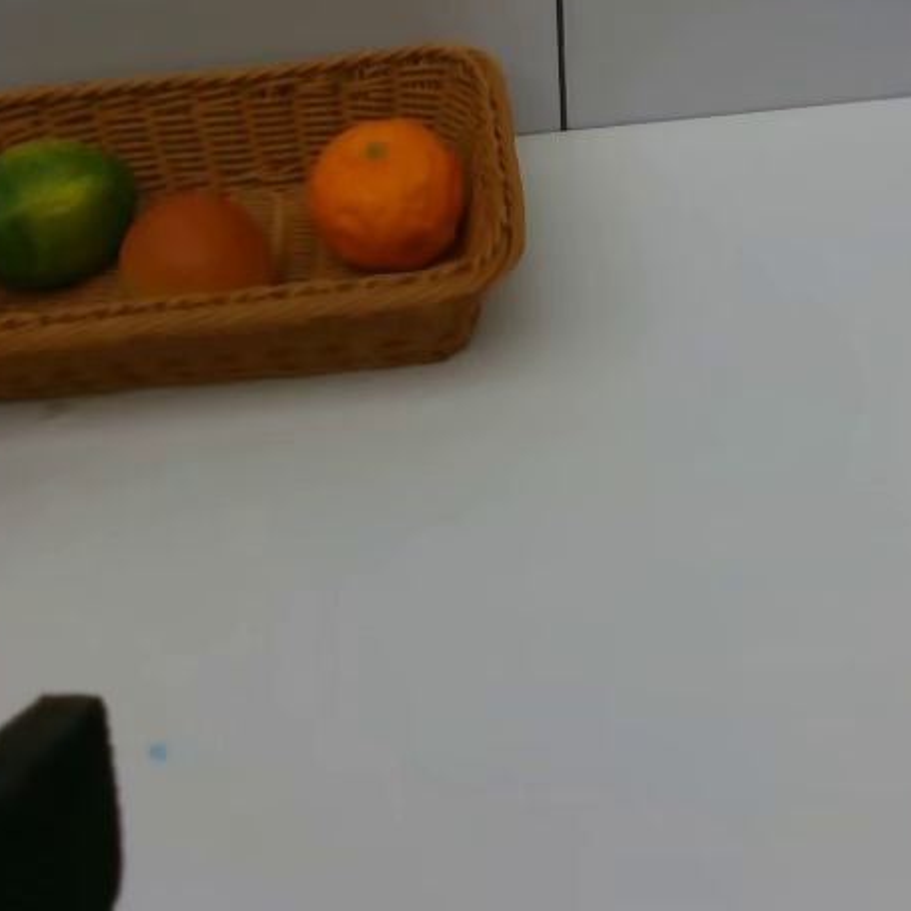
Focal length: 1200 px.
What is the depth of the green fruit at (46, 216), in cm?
56.8
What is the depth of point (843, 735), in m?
0.42
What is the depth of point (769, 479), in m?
0.51
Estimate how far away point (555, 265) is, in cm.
62.2
